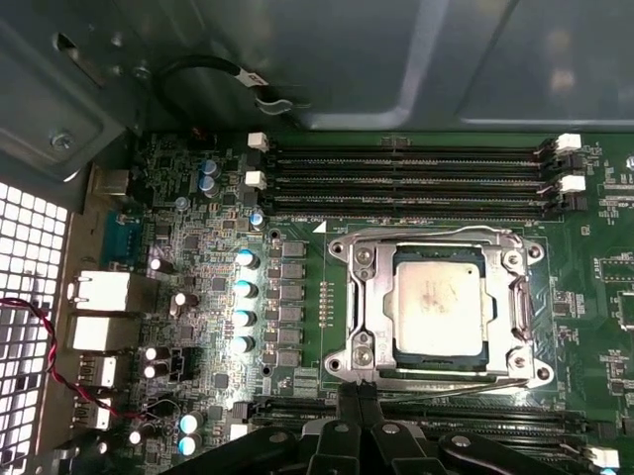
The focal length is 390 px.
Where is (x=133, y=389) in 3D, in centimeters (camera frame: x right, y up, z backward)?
(-8.8, -7.0, -18.8)

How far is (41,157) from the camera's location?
0.469 feet

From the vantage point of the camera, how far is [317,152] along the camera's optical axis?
7.96 inches

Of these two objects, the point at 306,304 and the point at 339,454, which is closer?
the point at 339,454

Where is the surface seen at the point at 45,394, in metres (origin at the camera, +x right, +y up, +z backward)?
(-0.109, -0.060, -0.156)

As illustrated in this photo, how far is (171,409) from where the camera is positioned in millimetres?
184

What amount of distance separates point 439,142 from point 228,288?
0.429ft

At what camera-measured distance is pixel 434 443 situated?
0.355 ft

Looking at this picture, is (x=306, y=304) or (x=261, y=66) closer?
(x=261, y=66)

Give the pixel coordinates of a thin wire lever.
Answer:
[471, 388]

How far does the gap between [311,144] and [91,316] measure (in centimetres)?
13.2

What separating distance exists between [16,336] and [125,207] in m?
0.077

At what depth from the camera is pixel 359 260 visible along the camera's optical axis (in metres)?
0.187

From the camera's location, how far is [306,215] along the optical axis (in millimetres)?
199

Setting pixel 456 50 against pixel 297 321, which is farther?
pixel 297 321

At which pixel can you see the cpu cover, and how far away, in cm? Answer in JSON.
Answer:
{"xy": [376, 307], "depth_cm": 18.2}

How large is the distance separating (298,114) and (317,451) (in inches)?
6.22

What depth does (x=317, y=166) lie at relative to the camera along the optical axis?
0.659ft

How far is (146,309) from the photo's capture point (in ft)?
0.612
